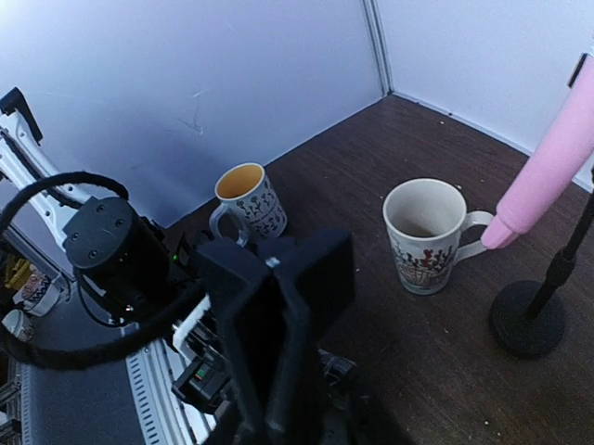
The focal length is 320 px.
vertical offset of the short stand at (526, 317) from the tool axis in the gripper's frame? 14.8 cm down
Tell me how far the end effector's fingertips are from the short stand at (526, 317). 35.9 cm
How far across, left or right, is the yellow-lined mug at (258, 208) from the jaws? 7.1 cm left
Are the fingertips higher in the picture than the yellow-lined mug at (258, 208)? no
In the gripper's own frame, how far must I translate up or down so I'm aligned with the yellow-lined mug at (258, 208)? 9.2 cm down
